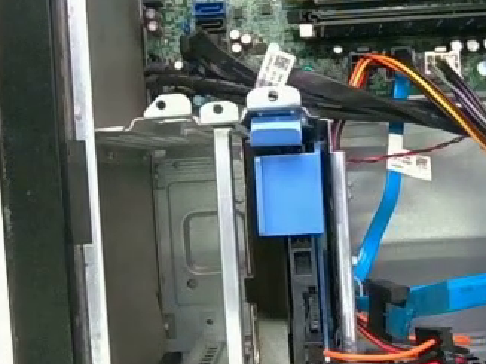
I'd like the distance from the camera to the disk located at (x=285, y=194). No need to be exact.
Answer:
0.19m
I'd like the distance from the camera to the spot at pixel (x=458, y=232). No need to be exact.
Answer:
0.34m
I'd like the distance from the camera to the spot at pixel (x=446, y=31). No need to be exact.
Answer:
0.31m
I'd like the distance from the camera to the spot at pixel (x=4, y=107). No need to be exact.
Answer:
0.18m
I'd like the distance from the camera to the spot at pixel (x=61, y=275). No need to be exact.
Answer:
0.18m
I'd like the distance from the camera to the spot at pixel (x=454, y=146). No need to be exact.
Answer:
0.34m
